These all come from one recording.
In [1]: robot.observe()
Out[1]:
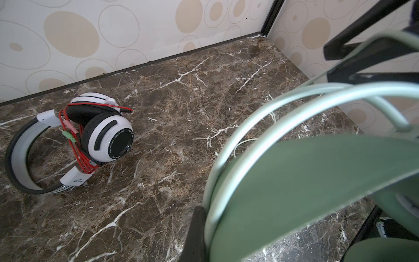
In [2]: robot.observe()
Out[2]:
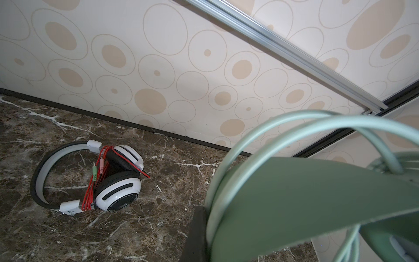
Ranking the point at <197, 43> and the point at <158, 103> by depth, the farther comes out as the point at <158, 103>.
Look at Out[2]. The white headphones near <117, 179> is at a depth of 33 cm.
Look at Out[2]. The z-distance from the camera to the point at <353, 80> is 46 cm.
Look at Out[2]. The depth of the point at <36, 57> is 38 cm.
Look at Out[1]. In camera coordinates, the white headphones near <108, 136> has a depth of 28 cm.
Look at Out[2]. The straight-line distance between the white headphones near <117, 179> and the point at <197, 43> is 36 cm.
